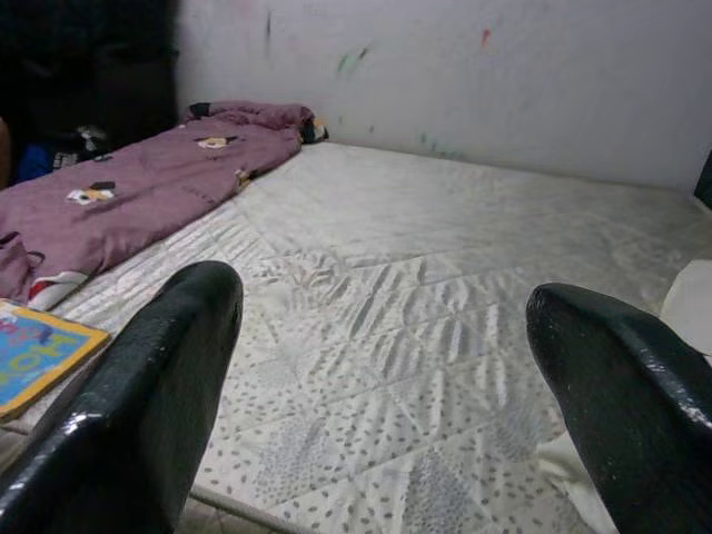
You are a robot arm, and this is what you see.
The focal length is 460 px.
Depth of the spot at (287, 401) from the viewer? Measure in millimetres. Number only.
550
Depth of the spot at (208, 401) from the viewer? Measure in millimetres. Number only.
84
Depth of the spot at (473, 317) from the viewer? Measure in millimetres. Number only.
725
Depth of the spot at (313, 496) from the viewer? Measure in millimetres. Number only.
444
